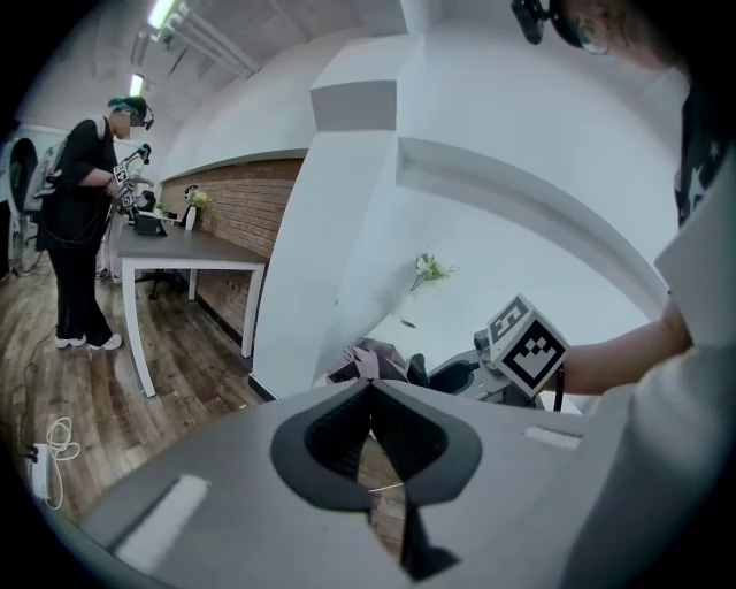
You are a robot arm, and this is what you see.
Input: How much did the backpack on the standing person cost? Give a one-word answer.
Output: Unknown
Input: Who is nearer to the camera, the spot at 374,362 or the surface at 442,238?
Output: The spot at 374,362.
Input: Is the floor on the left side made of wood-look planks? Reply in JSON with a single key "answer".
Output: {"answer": "yes"}
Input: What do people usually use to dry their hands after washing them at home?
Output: A towel
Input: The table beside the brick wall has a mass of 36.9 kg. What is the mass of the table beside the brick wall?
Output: 36.9 kg
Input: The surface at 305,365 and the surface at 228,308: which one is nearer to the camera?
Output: The surface at 305,365.
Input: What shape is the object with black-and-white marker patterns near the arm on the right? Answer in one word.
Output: Cube
